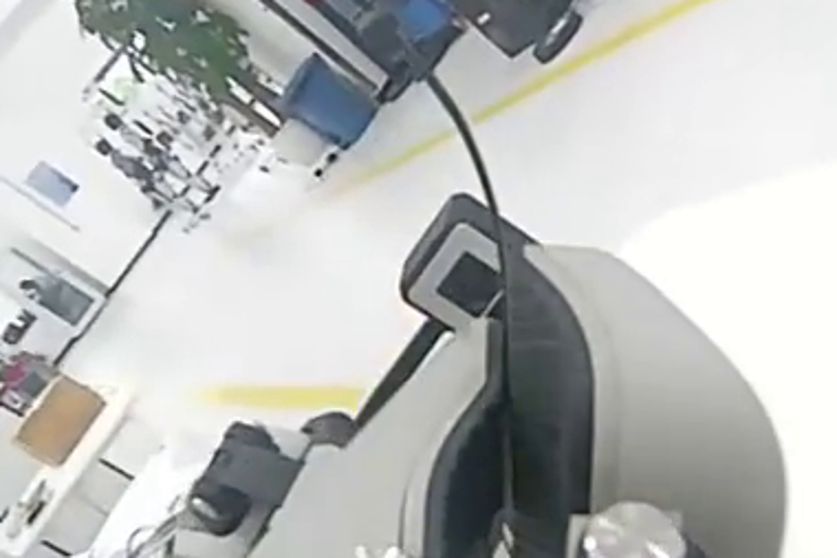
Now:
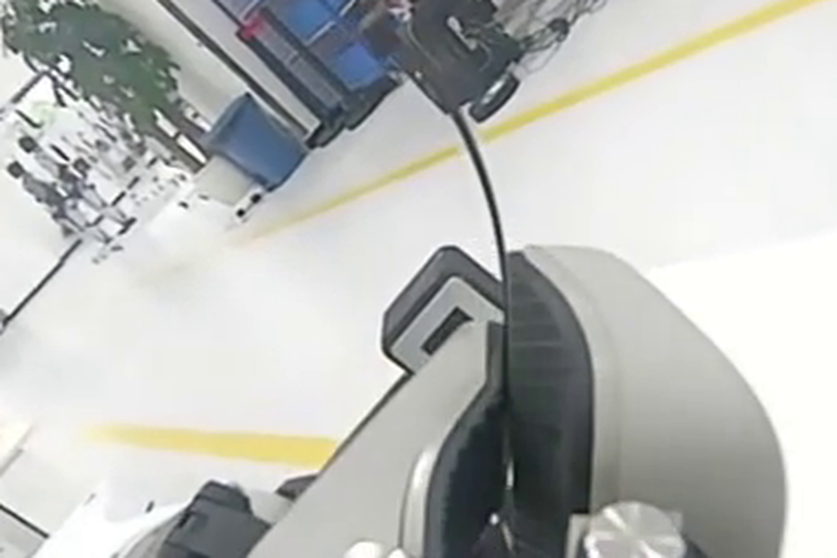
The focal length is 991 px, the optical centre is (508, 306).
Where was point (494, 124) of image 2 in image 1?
[557, 65]
